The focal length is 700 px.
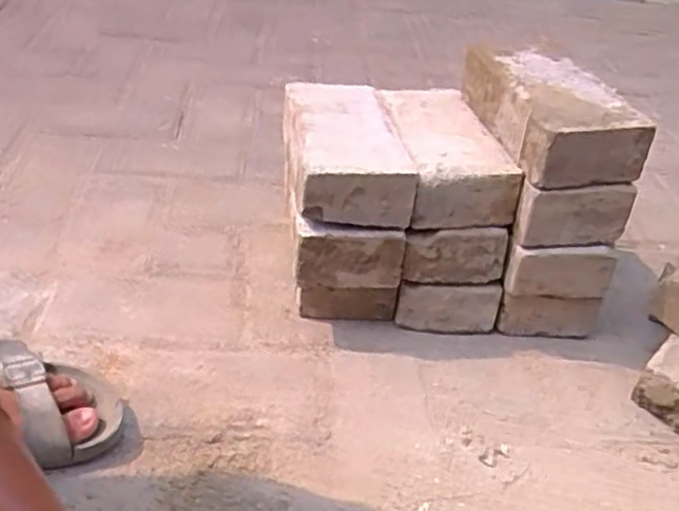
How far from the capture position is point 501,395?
2.226ft

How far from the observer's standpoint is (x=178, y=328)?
2.342 ft

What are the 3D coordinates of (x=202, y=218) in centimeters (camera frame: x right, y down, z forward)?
(-17.2, -4.7, 87.5)

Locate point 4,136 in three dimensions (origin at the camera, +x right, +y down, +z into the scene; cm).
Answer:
(-47.5, -16.8, 98.6)

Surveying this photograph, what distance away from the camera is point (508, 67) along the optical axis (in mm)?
701

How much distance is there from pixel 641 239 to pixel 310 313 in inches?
18.83

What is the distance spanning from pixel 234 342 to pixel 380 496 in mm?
219

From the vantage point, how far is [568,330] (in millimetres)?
739

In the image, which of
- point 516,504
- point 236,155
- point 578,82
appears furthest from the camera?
point 236,155

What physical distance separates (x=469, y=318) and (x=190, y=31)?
0.933 meters

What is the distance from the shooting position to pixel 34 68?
1.190m

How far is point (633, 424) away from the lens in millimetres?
670

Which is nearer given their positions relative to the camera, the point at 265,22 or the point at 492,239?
the point at 492,239

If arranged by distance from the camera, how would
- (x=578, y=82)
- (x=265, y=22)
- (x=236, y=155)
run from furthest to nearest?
(x=265, y=22) > (x=236, y=155) > (x=578, y=82)

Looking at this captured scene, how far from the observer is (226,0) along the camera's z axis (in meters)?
1.495

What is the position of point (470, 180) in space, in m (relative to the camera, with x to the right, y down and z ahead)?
(0.122, -0.070, 0.646)

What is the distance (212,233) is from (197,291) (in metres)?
0.109

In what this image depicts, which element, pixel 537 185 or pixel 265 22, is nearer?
pixel 537 185

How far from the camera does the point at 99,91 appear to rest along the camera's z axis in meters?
1.126

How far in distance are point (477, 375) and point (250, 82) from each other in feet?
2.327

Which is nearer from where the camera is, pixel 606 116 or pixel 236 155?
pixel 606 116

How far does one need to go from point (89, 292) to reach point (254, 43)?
0.713 m

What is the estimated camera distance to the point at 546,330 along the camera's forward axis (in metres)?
0.739
